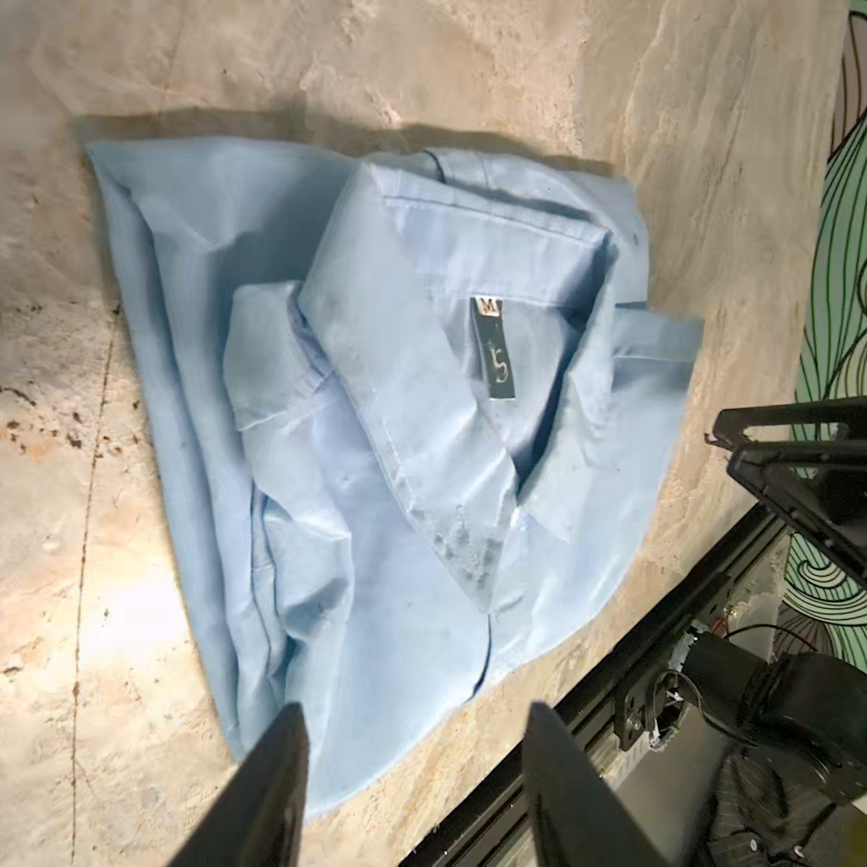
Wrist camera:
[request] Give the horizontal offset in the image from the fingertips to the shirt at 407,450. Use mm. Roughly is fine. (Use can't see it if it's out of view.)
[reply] left by 1 mm
